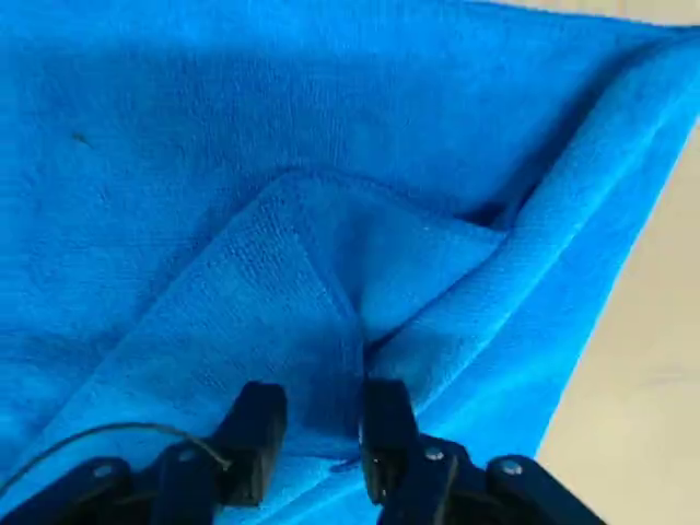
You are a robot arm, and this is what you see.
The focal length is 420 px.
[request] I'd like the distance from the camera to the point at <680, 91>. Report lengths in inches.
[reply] 6 in.
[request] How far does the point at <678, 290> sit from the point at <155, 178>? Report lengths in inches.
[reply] 10 in.
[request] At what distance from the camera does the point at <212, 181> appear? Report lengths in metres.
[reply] 0.15 m.
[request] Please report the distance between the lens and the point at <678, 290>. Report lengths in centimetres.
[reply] 22 cm.
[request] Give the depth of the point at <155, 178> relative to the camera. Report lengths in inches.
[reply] 6 in.
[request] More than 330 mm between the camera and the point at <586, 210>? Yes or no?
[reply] No.
